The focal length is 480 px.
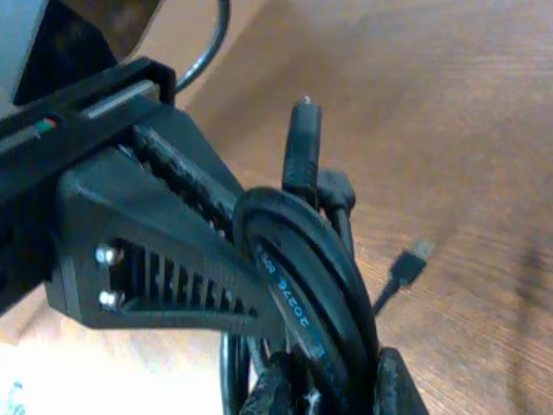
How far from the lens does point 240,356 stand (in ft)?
0.54

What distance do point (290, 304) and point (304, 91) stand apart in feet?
1.77

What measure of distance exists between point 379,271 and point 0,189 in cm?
26.6

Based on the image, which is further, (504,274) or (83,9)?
(504,274)

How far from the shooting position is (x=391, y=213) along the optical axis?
37.2 cm

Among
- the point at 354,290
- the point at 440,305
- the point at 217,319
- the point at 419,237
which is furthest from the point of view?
the point at 419,237

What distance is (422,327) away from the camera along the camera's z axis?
0.29 metres

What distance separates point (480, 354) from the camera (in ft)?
0.85

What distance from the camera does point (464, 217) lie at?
1.041 ft

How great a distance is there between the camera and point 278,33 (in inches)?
31.62

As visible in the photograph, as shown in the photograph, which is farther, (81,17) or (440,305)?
(440,305)

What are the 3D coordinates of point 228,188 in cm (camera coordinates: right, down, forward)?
(-1.5, -0.6, 16.1)

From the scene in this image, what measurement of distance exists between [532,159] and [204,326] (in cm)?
24.7

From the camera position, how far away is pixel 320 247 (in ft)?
0.33

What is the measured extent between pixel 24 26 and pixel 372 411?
104 millimetres

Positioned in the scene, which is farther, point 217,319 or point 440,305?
point 440,305

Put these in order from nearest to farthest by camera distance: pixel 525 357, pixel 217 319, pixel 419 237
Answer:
pixel 217 319, pixel 525 357, pixel 419 237

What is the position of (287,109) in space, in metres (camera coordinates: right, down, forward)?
(0.016, -0.124, 0.617)

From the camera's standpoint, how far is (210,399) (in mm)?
410

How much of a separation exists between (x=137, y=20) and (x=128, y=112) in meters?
0.04

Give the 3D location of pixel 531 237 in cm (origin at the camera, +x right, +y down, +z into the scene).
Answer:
(15.3, 1.8, 27.3)

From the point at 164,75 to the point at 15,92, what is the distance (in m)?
0.08

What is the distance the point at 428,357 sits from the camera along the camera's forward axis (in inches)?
11.04
